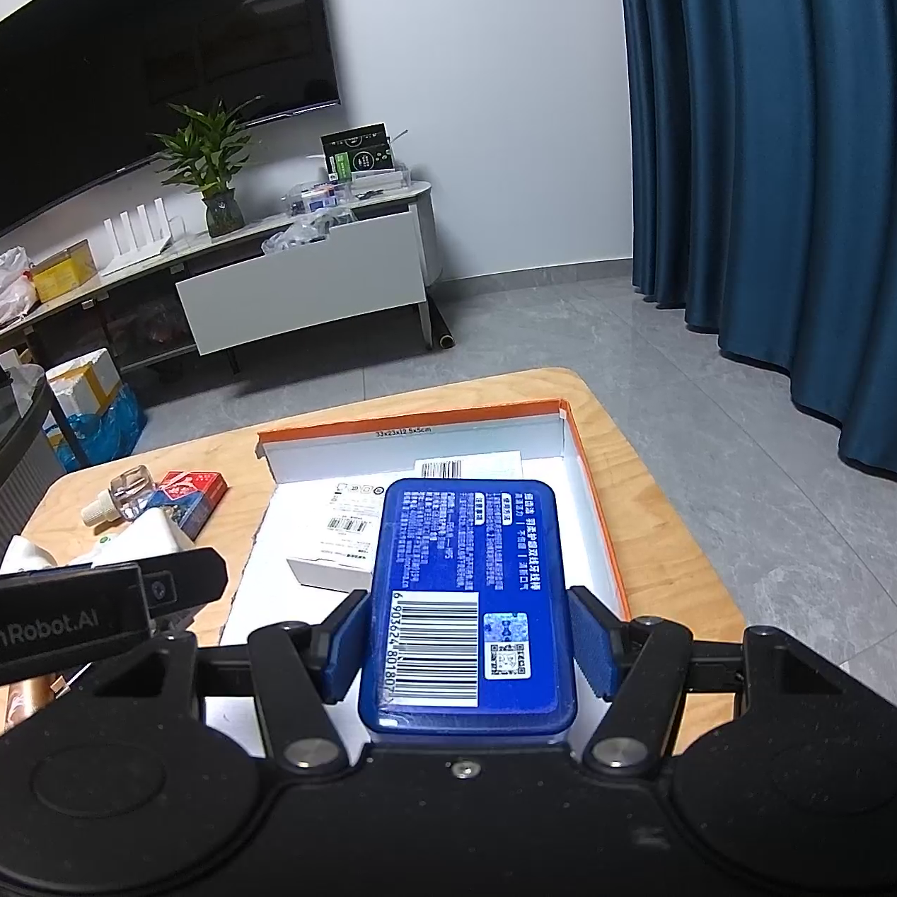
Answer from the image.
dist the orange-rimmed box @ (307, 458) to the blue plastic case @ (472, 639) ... 287 mm.
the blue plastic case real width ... 49 mm.
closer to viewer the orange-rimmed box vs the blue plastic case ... The blue plastic case.
